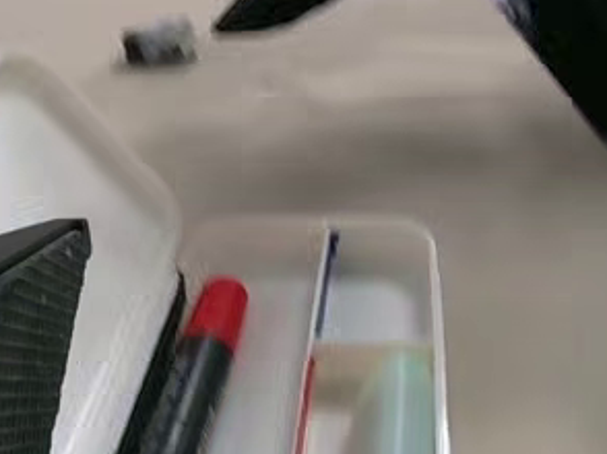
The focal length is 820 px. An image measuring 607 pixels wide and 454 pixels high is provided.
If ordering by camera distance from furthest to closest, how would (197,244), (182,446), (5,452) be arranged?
1. (197,244)
2. (182,446)
3. (5,452)

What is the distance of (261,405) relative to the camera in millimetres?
242

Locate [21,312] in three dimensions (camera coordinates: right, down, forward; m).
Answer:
(-0.028, 0.008, 0.080)

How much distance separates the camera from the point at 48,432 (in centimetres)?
8.9

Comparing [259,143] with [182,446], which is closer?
[182,446]

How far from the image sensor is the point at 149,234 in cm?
26.3

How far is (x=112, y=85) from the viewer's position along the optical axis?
43.2cm

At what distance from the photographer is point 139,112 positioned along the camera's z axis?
40.2 cm

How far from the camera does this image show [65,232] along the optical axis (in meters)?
0.098

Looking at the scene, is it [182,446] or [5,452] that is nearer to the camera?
[5,452]

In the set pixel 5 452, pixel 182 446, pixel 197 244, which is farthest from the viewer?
pixel 197 244

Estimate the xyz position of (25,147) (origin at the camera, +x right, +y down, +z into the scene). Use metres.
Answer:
(-0.080, -0.023, 0.233)

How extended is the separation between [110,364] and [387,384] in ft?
0.262

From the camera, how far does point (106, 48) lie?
1.545 ft

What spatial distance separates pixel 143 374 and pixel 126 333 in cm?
1.3

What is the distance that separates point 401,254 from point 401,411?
0.071m

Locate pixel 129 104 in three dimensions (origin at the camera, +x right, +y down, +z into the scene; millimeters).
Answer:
(-89, -63, 412)

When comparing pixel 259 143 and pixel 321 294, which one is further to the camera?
pixel 259 143

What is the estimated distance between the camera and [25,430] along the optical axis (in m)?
0.081

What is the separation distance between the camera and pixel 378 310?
267 millimetres

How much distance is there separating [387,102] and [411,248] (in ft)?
0.389

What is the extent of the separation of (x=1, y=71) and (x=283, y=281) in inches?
4.50

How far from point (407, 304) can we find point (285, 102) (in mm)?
162
